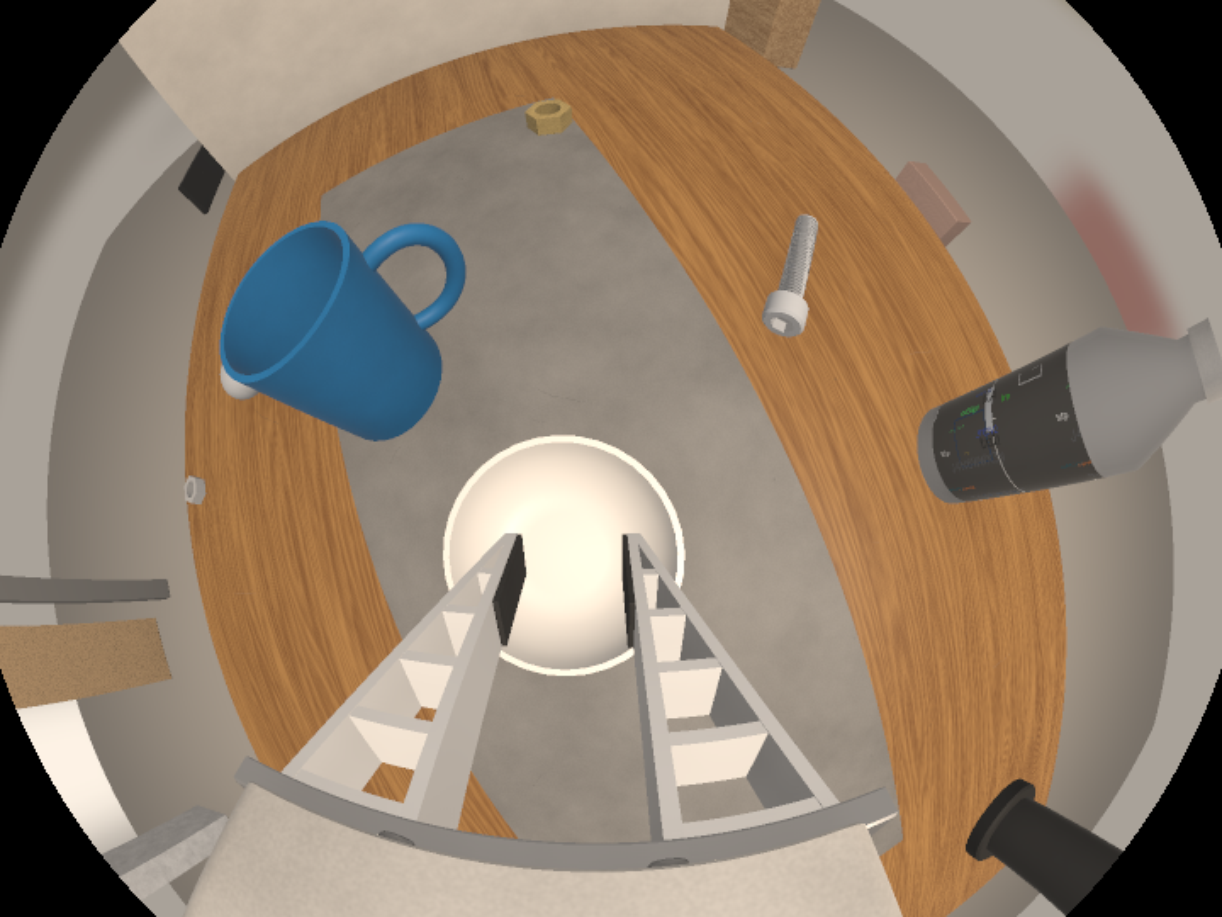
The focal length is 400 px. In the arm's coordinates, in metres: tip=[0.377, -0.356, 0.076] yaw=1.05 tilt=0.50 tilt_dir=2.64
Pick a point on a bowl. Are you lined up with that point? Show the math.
Bowl: pixel (564, 545)
Spot straight below the gripper: (583, 547)
Gap right in the image ≈ -0.010 m
Gap up in the image ≈ 0.001 m
Image right, in the arm's axes = (cos(yaw), sin(yaw)) = (cos(1.05), sin(1.05)) = (0.498, 0.867)
Image up, in the arm's axes = (-sin(yaw), cos(yaw)) = (-0.867, 0.498)
Move = gap right × image right + gap up × image up = -0.010 × (0.498, 0.867) + 0.001 × (-0.867, 0.498) = (-0.006, -0.008) m
New position = tip + move = (0.377, -0.356) + (-0.006, -0.008) = (0.371, -0.364) m
Length of the move = √((-0.006)² + (-0.008)²) = 0.010 m
Lined up (within 0.02 m)? 0.010 < 0.02, so yes
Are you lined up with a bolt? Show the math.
Bolt: pixel (793, 282)
Spot straight below the gripper: (583, 547)
Gap right in the image ≈ 0.117 m
Gap up in the image ≈ 0.140 m
Image right, in the arm's axes = (cos(yaw), sin(yaw)) = (cos(1.05), sin(1.05)) = (0.498, 0.867)
Image up, in the arm's axes = (-sin(yaw), cos(yaw)) = (-0.867, 0.498)
Move = gap right × image right + gap up × image up = 0.117 × (0.498, 0.867) + 0.140 × (-0.867, 0.498) = (-0.063, 0.171) m
New position = tip + move = (0.377, -0.356) + (-0.063, 0.171) = (0.314, -0.185) m
Length of the move = √((-0.063)² + 0.171²) = 0.182 m
Lined up (within 0.02 m)? 0.182 ≥ 0.02, so no
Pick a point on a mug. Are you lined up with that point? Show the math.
Mug: pixel (352, 340)
Spot straight below the gripper: (583, 547)
Gap right in the image ≈ -0.084 m
Gap up in the image ≈ 0.074 m
Image right, in the arm's axes = (cos(yaw), sin(yaw)) = (cos(1.05), sin(1.05)) = (0.498, 0.867)
Image up, in the arm's axes = (-sin(yaw), cos(yaw)) = (-0.867, 0.498)
Move = gap right × image right + gap up × image up = -0.084 × (0.498, 0.867) + 0.074 × (-0.867, 0.498) = (-0.106, -0.036) m
New position = tip + move = (0.377, -0.356) + (-0.106, -0.036) = (0.271, -0.392) m
Length of the move = √((-0.106)² + (-0.036)²) = 0.112 m
Lined up (within 0.02 m)? 0.112 ≥ 0.02, so no
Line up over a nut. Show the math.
Nut: pixel (194, 489)
Spot straight below the gripper: (583, 547)
Gap right in the image ≈ -0.293 m
Gap up in the image ≈ 0.021 m
Image right, in the arm's axes = (cos(yaw), sin(yaw)) = (cos(1.05), sin(1.05)) = (0.498, 0.867)
Image up, in the arm's axes = (-sin(yaw), cos(yaw)) = (-0.867, 0.498)
Move = gap right × image right + gap up × image up = -0.293 × (0.498, 0.867) + 0.021 × (-0.867, 0.498) = (-0.164, -0.244) m
New position = tip + move = (0.377, -0.356) + (-0.164, -0.244) = (0.213, -0.600) m
Length of the move = √((-0.164)² + (-0.244)²) = 0.294 m
Already lined up (within 0.02 m)? 0.294 ≥ 0.02, so no
